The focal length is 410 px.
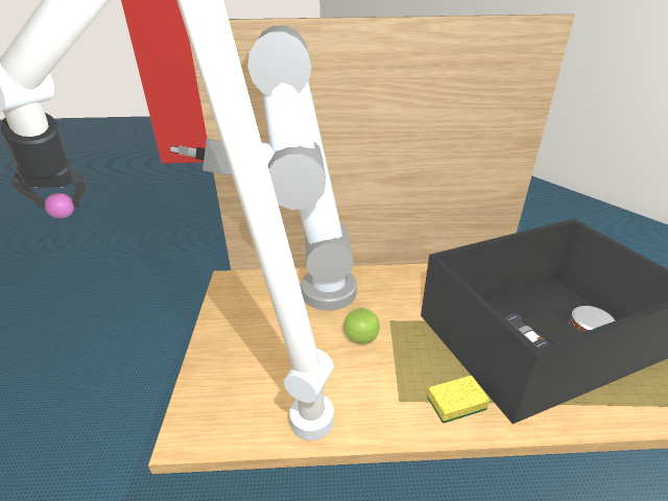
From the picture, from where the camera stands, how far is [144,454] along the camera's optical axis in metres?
1.411

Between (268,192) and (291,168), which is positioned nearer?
(268,192)

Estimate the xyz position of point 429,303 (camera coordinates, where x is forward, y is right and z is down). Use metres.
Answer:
(0.903, 0.208, 0.115)

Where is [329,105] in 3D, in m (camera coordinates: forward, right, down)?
(1.100, -0.012, -0.384)

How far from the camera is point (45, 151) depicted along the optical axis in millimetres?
577

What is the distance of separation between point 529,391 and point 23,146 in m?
0.836

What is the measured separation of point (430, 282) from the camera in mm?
879

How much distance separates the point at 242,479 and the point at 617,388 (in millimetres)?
1108

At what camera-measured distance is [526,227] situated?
2670mm

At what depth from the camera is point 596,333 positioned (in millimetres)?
665

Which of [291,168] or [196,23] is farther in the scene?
[291,168]

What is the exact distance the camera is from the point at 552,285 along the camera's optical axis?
103.7cm

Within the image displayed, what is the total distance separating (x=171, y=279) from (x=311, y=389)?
1.824 meters

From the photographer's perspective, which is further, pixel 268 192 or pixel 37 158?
pixel 37 158

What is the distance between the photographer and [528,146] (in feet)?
3.895

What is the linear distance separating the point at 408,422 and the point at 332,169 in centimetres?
72.6

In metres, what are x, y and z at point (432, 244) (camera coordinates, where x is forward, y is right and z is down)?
(1.357, 0.323, -0.019)

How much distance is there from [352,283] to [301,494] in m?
0.760

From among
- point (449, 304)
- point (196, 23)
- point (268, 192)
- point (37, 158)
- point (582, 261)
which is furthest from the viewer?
point (582, 261)

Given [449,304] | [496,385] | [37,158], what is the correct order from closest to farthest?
[37,158] → [496,385] → [449,304]

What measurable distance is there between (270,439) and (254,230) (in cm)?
39.2

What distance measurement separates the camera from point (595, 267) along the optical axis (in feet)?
3.095

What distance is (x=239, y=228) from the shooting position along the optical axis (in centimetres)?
129.0
